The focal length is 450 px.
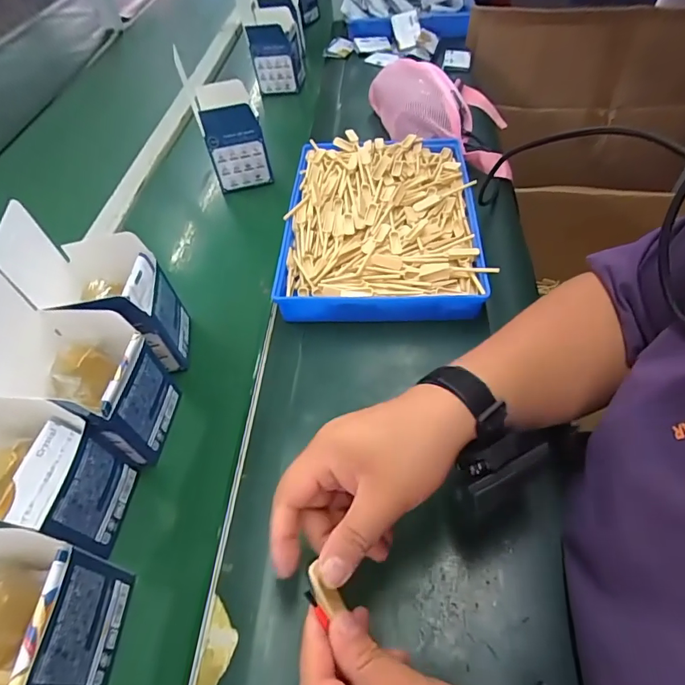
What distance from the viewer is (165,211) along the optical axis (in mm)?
1068

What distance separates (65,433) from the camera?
1.189 ft

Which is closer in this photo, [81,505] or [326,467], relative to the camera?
[326,467]

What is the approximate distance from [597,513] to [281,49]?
2.880 feet

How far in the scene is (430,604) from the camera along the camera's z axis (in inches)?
13.38

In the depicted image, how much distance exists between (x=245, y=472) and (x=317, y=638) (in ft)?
0.590

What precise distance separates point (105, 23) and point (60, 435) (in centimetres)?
115.0

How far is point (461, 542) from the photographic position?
14.37 inches

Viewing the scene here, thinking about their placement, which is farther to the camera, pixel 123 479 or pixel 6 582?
pixel 123 479

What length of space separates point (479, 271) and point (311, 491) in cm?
31.1

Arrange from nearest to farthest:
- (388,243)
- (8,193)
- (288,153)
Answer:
(388,243)
(8,193)
(288,153)

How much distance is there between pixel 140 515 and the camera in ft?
1.384

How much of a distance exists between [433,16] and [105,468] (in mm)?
1067

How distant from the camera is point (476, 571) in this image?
0.349 m

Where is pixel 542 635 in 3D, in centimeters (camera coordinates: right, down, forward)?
(14.2, 20.5, 31.6)

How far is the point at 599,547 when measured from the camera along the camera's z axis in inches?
11.81

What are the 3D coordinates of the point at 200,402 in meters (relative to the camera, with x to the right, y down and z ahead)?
(-0.152, 0.064, 0.497)

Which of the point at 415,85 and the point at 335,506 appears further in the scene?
the point at 415,85

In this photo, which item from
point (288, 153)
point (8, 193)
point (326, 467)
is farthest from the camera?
point (288, 153)

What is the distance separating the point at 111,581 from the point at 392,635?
209mm

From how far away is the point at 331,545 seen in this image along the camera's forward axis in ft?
0.868

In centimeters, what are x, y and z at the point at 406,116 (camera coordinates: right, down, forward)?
(9.6, -33.4, 65.5)

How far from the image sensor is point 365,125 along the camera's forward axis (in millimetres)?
804
